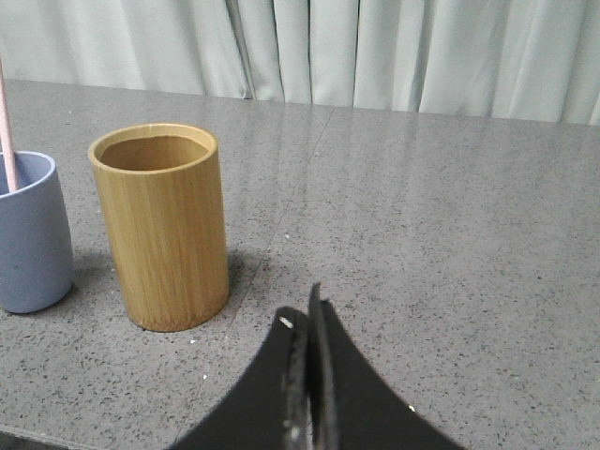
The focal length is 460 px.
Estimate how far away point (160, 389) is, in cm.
29.5
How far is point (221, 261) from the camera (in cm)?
33.9
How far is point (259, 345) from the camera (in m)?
0.326
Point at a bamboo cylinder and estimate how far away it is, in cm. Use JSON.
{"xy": [157, 173], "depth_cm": 27.4}
